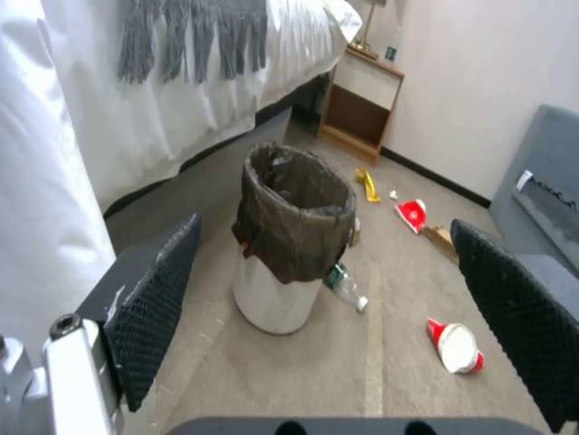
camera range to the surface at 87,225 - 25.9 cm
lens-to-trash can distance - 53.7 cm
